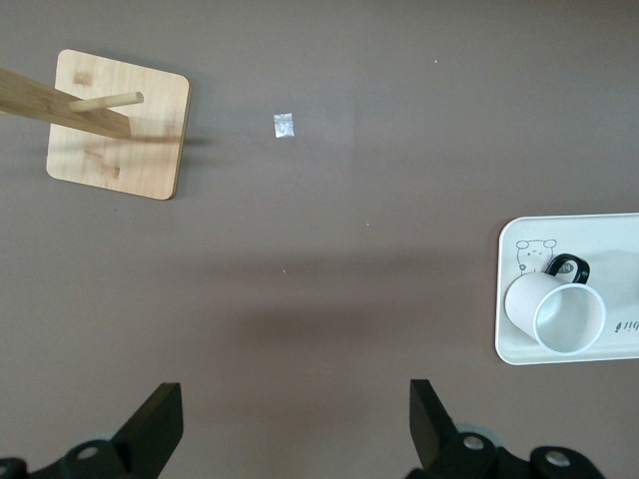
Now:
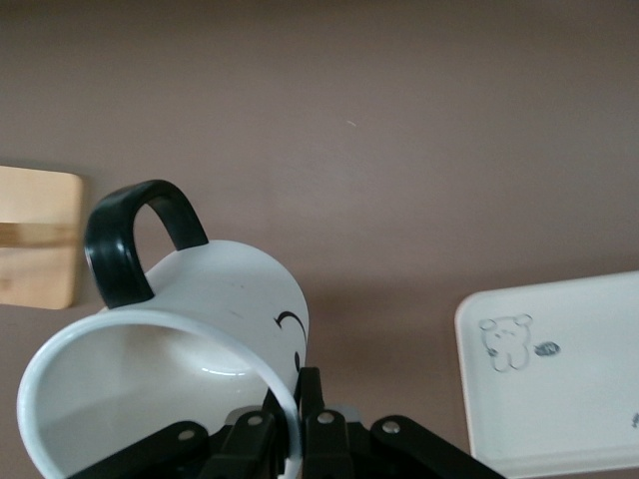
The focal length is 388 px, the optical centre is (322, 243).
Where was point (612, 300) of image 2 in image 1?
[620, 234]
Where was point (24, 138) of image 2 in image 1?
[138, 37]
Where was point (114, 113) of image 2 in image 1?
[225, 23]
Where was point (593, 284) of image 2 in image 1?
[608, 220]
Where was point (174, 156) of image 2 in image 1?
[277, 71]
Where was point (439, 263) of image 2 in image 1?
[492, 191]
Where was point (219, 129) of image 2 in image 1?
[320, 51]
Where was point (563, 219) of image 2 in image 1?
[594, 164]
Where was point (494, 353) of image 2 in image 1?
[524, 268]
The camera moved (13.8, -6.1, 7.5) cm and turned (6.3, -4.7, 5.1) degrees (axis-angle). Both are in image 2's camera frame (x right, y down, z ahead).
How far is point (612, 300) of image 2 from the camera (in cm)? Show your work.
Same point in image 1: (620, 234)
Lens distortion: small
Without the rotation = (620, 234) rotated by (-6.3, 4.7, -5.1) degrees = (674, 248)
Shift in x = 674 - 612 = 62 px
Pixels from centre = 674 - 322 = 352 px
Depth = (focal length * move right - pixels from centre * move ahead) / shift = (388 * 13.8 - 352 * 7.5) / 62 = (5354.4 - 2640) / 62 = 2714.4 / 62 = 43.8 cm
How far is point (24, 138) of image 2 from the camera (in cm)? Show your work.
Same point in image 1: (138, 37)
Lens distortion: small
Without the rotation = (138, 37) rotated by (-6.3, 4.7, -5.1) degrees = (169, 109)
Shift in x = 169 - 24 = 145 px
Pixels from centre = 169 - 322 = -153 px
Depth = (focal length * move right - pixels from centre * move ahead) / shift = (388 * 13.8 - (-153) * 7.5) / 145 = (5354.4 - (-1147.5)) / 145 = 6501.9 / 145 = 44.8 cm
